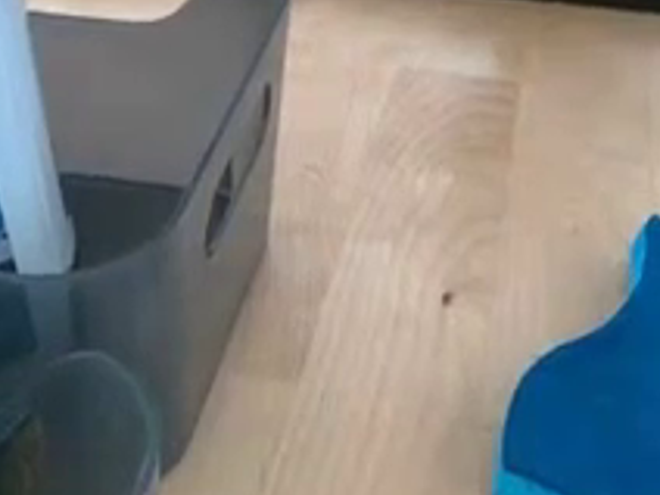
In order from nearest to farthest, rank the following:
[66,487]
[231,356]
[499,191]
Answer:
[66,487] < [231,356] < [499,191]

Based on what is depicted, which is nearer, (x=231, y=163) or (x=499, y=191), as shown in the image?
(x=231, y=163)

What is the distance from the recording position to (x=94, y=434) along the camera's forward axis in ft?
0.600

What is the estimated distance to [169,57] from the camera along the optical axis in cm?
29.6

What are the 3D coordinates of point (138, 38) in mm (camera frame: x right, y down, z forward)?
(-56, -61, 295)

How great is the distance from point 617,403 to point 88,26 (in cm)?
18.2

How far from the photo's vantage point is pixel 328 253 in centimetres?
31.1

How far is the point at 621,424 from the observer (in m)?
0.241

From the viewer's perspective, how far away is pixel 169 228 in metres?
0.189

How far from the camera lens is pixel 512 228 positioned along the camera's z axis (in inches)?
12.62

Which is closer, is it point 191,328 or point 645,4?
point 191,328

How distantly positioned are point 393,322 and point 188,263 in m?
0.095

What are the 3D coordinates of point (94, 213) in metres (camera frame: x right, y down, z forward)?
(-0.075, -0.011, 0.319)

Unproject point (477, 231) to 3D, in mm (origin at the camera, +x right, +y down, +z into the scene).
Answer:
(46, -5, 319)

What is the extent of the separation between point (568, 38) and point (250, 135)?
8.22 inches

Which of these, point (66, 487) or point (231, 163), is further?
point (231, 163)

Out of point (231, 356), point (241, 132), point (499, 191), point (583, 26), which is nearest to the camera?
point (241, 132)

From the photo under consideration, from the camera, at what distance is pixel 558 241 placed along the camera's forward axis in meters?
0.317

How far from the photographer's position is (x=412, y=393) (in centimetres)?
26.8

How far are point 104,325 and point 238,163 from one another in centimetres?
6.1

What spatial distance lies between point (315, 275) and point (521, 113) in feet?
0.378

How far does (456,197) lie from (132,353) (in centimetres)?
15.9

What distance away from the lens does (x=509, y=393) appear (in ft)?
0.881
